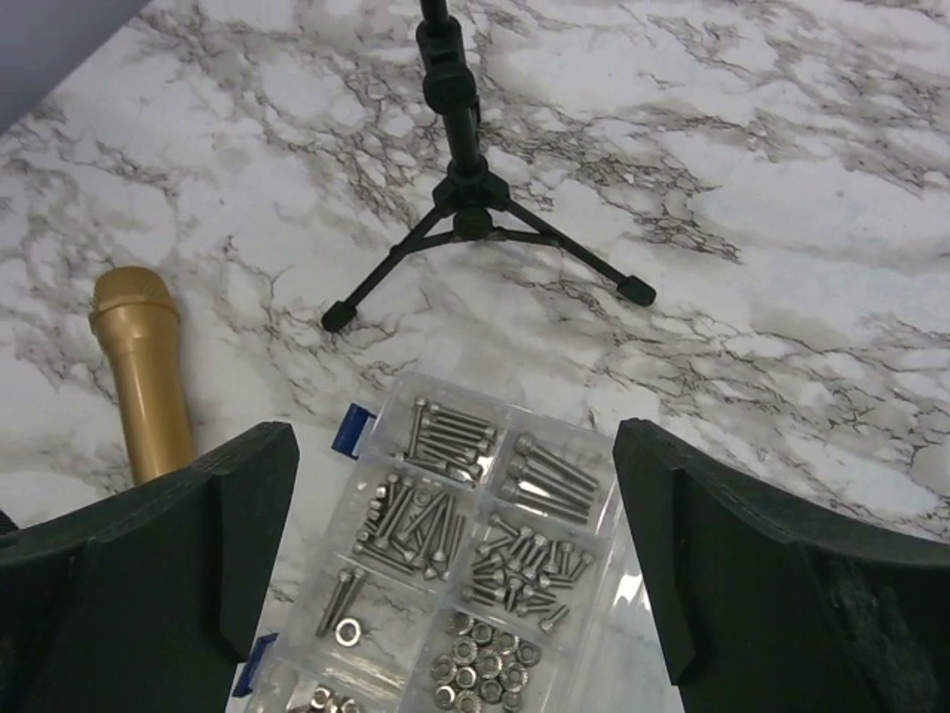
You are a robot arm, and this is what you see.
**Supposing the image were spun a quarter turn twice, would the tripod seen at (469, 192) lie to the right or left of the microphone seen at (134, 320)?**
left

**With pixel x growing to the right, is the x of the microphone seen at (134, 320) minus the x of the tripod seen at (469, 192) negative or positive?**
negative

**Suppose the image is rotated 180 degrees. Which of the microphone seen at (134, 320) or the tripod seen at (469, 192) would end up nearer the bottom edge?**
the tripod

